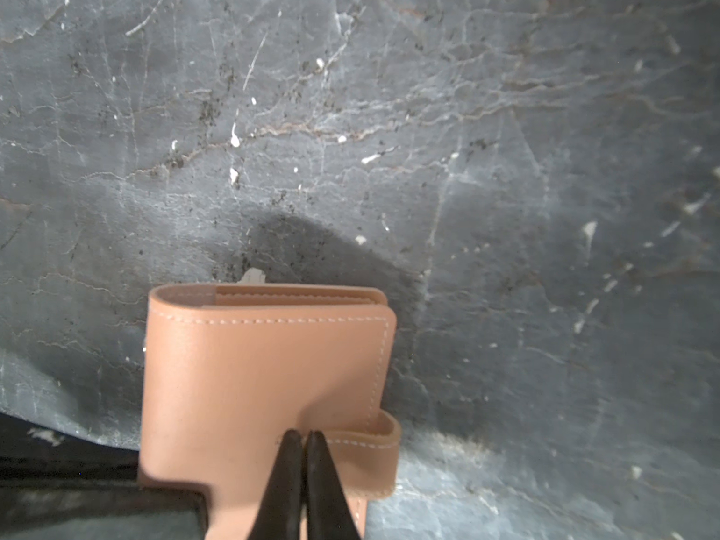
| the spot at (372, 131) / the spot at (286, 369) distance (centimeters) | 7.7 |
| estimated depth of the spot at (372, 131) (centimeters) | 10.8 |
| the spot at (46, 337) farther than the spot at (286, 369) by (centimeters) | 5.5 |
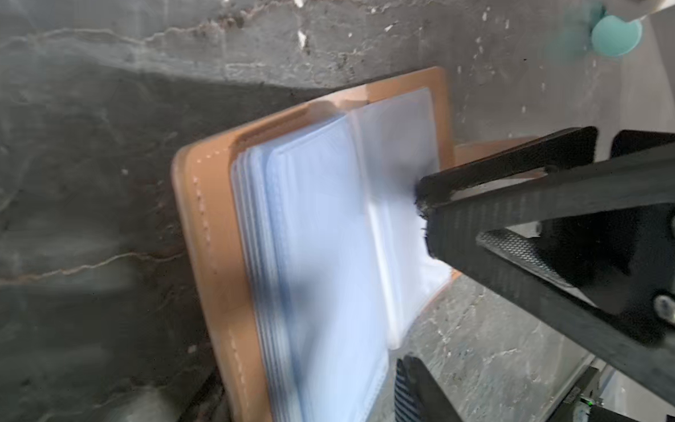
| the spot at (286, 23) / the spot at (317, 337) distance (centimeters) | 9.4 |
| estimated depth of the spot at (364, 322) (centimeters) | 14.5 |
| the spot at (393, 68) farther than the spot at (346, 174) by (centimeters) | 3.7 |
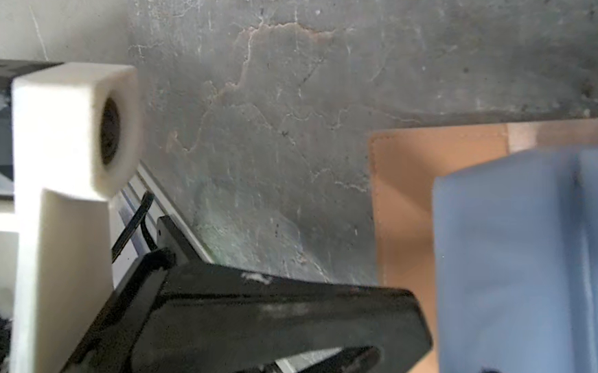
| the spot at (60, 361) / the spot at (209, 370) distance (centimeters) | 4.4 |
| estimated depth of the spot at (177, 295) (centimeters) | 14.6 |
